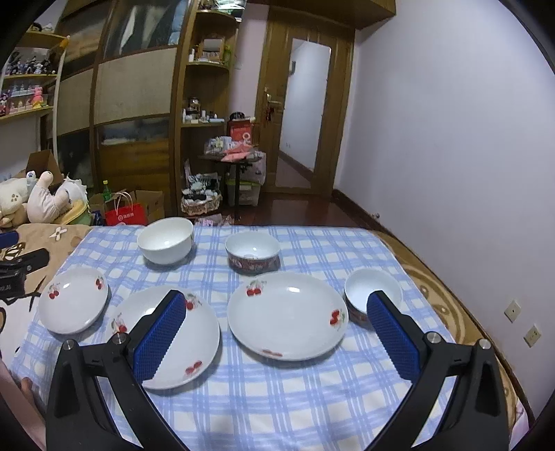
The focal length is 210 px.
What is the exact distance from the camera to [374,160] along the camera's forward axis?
1653 millimetres

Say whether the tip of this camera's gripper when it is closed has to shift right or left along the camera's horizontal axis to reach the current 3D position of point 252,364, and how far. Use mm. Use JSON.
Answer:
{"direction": "left", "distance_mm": 35}

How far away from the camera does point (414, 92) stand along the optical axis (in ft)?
3.495

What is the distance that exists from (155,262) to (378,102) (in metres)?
1.961

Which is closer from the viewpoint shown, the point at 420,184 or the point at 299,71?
the point at 420,184

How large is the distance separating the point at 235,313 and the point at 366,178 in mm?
1826

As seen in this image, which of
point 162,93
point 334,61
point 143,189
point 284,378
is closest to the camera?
point 284,378

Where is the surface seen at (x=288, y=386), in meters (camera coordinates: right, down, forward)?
(0.015, 0.209, 0.231)

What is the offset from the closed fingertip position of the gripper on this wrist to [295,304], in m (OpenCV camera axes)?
(0.032, 0.093, 0.228)

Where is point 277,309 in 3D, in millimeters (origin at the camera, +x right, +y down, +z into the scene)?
(1, 135, 345)

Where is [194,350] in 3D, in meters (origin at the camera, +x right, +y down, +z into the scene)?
(-0.119, 0.173, 0.256)

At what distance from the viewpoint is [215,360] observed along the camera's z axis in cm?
25.4

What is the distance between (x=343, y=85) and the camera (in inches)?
69.20

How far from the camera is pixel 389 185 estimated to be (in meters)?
1.498

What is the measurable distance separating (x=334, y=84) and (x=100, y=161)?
87.61 inches

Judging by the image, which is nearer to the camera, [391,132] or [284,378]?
[284,378]

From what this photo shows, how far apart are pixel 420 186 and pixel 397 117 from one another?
591 millimetres

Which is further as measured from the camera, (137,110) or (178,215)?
(178,215)

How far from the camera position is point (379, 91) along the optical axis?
4.664 ft

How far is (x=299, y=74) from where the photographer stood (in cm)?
167.3

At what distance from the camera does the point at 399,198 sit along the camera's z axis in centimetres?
140.0

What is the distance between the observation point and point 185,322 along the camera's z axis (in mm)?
306

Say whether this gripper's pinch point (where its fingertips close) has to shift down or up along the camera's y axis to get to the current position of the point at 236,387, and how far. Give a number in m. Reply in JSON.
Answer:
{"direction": "down", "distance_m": 0.170}

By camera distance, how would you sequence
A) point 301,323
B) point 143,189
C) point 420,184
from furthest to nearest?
1. point 143,189
2. point 420,184
3. point 301,323

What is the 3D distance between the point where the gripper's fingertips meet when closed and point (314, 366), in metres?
0.203

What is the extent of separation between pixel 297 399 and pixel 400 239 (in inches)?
58.69

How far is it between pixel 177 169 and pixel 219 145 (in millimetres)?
332
